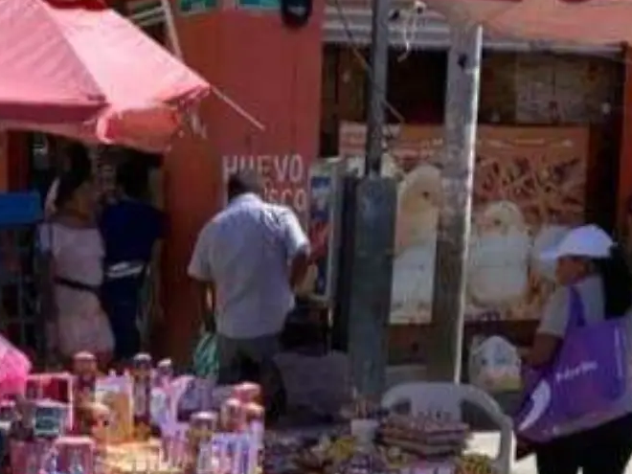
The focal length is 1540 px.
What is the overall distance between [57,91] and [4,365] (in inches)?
46.1

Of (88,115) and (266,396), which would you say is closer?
(88,115)

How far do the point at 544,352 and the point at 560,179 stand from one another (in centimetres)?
483

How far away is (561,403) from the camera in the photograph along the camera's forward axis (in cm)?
651

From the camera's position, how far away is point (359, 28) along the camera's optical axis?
404 inches

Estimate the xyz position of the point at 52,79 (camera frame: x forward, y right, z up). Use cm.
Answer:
(594, -101, 60)

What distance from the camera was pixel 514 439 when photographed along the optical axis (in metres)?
7.14

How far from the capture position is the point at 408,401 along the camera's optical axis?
7.52 meters

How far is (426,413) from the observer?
7.34m

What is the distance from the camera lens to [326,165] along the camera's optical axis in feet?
33.0

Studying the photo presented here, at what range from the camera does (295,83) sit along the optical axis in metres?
9.84

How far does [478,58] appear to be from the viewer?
8722 mm

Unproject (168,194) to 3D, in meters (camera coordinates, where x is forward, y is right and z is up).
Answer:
(10.24, -0.98, 0.28)

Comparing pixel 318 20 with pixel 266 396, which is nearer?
pixel 266 396

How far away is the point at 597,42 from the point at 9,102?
394 centimetres

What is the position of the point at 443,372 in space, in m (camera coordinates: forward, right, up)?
(8.95, 0.74, -0.79)

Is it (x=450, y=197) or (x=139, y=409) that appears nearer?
(x=139, y=409)

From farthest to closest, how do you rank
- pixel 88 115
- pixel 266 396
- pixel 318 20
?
1. pixel 318 20
2. pixel 266 396
3. pixel 88 115

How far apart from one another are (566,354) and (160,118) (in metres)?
2.03

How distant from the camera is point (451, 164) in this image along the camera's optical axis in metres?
8.75

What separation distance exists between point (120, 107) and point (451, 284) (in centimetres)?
330

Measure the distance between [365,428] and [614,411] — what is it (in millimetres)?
1112

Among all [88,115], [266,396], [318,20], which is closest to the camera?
[88,115]
